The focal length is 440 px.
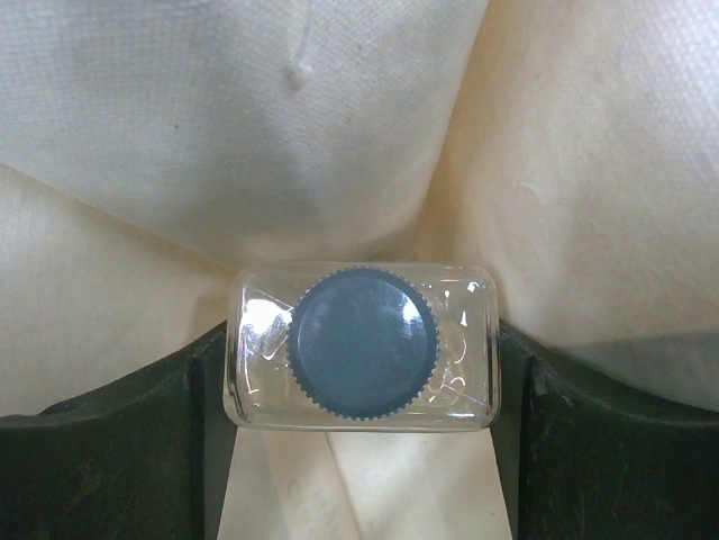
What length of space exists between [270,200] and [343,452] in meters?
0.204

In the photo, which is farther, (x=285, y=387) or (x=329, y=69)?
(x=285, y=387)

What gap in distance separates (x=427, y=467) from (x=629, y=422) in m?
0.225

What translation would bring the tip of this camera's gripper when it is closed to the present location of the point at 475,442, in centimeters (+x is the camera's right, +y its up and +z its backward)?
(6.7, -8.6, -11.8)

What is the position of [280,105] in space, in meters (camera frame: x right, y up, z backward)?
(-0.016, 0.031, -0.079)

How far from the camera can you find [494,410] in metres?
0.113

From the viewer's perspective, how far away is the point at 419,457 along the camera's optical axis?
26.7 cm

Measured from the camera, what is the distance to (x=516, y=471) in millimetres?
109

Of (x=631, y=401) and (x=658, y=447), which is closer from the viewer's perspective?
(x=658, y=447)

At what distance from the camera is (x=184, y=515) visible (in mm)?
93

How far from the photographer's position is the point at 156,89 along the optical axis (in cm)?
7.3

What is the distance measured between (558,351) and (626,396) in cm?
2.8

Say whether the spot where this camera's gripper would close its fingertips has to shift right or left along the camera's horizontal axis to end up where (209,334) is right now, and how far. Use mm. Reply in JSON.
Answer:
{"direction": "left", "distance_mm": 43}

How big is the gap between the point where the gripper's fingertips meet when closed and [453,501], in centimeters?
17.3

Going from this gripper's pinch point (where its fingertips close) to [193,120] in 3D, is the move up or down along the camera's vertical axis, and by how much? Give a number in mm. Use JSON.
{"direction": "up", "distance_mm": 44}

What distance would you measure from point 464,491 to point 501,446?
168 mm

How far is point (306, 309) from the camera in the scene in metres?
0.094

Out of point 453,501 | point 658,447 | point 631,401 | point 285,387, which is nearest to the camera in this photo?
point 658,447

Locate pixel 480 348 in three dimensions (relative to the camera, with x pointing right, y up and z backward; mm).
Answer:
(29, -19, -115)

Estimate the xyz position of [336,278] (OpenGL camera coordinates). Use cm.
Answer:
(-0.7, -0.1, -9.5)

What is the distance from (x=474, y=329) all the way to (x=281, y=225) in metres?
0.057

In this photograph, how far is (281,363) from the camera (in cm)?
11.0

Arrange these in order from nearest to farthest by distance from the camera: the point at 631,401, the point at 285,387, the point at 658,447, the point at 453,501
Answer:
the point at 658,447 → the point at 631,401 → the point at 285,387 → the point at 453,501

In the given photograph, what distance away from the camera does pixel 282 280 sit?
0.116 meters

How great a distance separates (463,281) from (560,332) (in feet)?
0.088

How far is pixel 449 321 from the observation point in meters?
0.114

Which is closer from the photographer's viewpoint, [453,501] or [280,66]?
[280,66]
